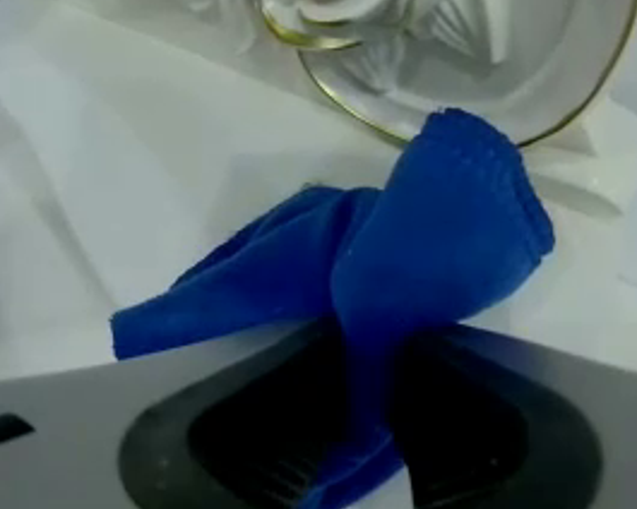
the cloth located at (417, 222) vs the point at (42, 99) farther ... The point at (42, 99)
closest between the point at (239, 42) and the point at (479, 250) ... The point at (479, 250)
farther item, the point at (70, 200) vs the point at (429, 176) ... The point at (70, 200)
